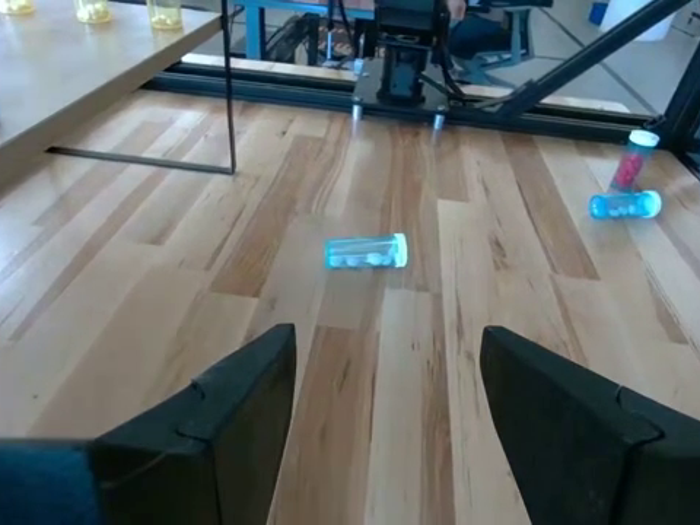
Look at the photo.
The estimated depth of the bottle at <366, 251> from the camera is 37.2cm.
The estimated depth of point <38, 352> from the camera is 28.5cm.
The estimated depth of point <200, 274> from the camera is 35.2cm.
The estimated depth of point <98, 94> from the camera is 24.1cm.
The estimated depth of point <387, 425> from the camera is 26.4cm.
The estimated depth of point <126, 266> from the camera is 35.5cm.
